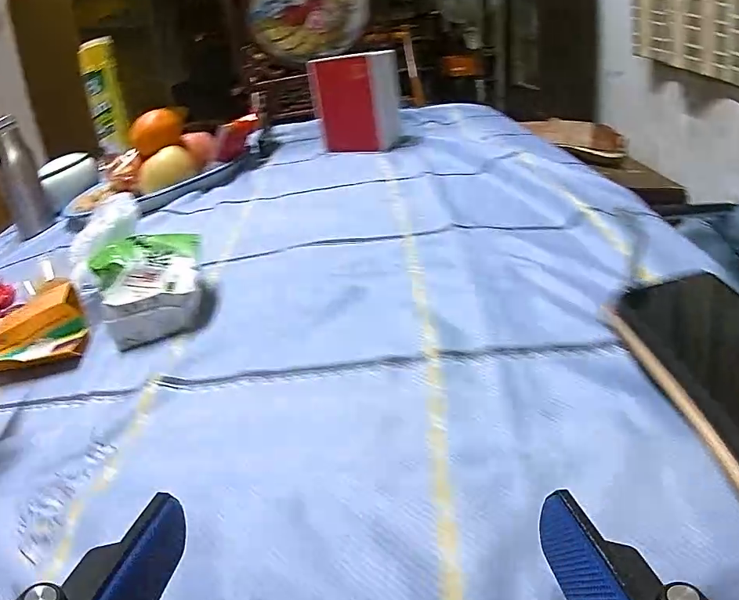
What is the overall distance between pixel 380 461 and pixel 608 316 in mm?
155

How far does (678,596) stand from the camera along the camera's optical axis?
0.196ft

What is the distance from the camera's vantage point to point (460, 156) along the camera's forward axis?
576 mm

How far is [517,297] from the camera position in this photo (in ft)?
0.950

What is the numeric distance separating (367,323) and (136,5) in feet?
11.591

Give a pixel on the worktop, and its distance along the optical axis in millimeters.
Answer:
[362, 319], 289 millimeters

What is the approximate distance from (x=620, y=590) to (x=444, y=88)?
11.261 ft

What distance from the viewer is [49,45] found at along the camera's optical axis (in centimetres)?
188.0

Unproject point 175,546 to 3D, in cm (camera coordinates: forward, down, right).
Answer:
(9.6, 5.6, -4.6)

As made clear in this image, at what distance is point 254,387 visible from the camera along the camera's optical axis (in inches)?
9.70

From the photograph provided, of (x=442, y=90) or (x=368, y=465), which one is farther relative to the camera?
(x=442, y=90)

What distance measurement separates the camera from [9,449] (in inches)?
8.64

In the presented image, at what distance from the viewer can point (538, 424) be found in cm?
19.7

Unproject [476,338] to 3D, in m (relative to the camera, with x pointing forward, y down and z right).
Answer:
(0.259, 0.020, 0.059)

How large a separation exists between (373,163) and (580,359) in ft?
1.441

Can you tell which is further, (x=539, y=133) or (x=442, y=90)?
(x=442, y=90)

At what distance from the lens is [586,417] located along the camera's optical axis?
195 mm

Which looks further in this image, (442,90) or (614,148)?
(442,90)
